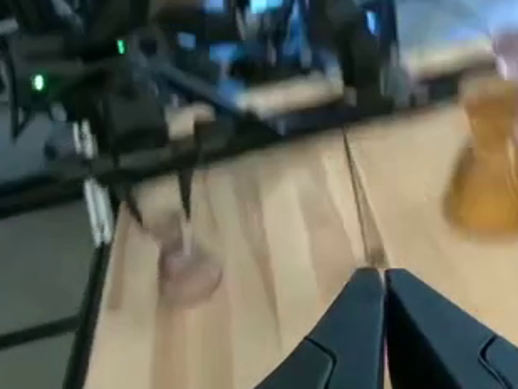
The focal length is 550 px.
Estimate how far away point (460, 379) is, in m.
0.065
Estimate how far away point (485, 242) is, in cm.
35.2
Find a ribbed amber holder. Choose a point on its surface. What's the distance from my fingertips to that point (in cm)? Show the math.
Where the fingertips would meet: at (394, 297), depth ≈ 10.9 cm
Ribbed amber holder: at (495, 202), depth ≈ 34.9 cm
Ahead = object depth - fingertip depth = 34.9 - 10.9 = 24.0 cm
Right of the fingertips ≈ 8.8 cm
Down from the fingertips ≈ -2.0 cm
Total distance = sqrt(ahead^2 + right^2 + down^2) = sqrt(24.0^2 + 8.8^2 + (-2.0)^2) = 25.6 cm
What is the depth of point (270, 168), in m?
0.731
